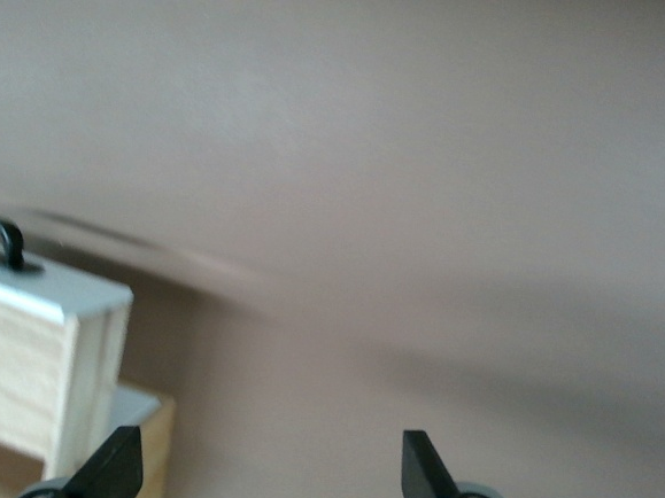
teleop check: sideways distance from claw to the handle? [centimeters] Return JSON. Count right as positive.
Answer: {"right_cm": -22.9}
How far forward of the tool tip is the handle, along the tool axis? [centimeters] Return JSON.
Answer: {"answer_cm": 21.1}
